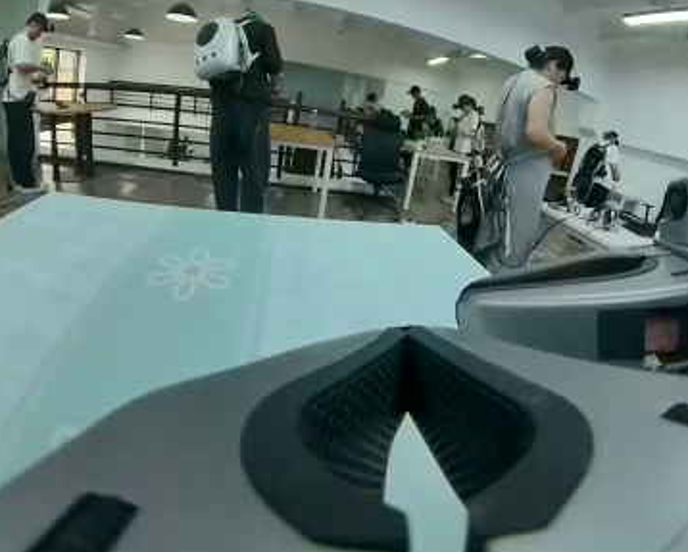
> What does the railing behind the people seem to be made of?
The railing seems to be made of dark metal.
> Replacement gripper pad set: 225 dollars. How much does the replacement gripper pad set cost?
The replacement gripper pad set costs 225 dollars.
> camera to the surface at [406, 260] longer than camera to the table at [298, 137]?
No.
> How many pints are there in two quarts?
Four pints.
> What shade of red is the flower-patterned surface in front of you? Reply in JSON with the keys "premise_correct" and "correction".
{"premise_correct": false, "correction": "The flower-patterned surface is pale blue-green, not red."}
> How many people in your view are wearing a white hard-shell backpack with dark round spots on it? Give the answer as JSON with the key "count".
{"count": 1}
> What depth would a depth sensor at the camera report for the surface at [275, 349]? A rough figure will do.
~0.4 meters.
